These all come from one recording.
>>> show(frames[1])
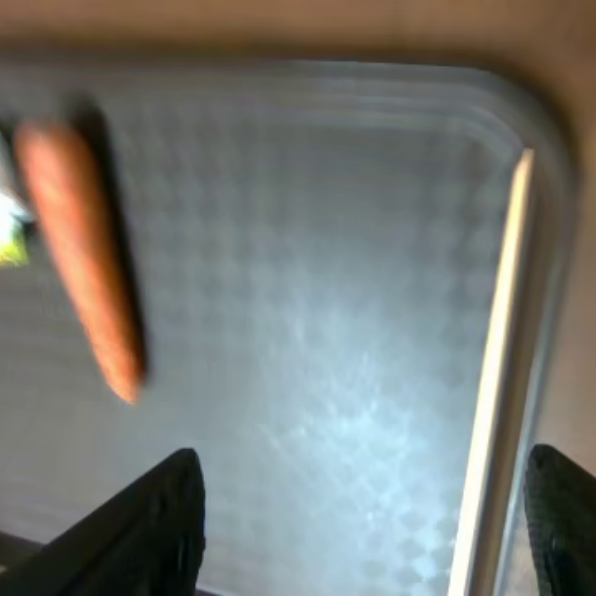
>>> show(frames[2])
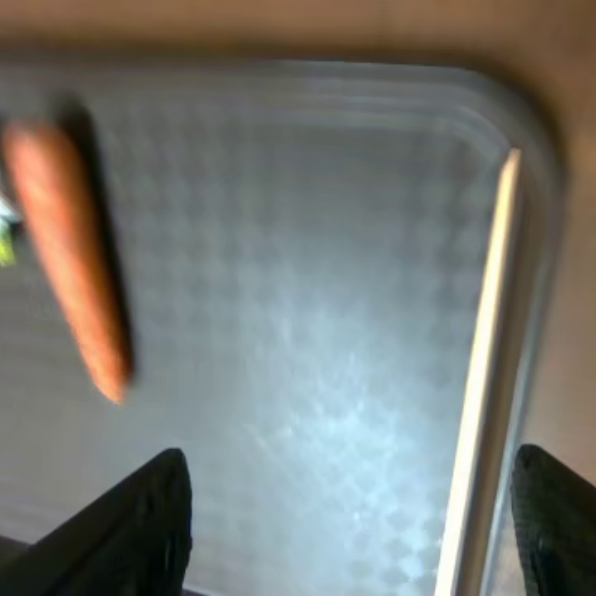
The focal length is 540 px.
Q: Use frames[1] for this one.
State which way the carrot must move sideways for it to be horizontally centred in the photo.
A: right
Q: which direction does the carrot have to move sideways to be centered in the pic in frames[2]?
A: right
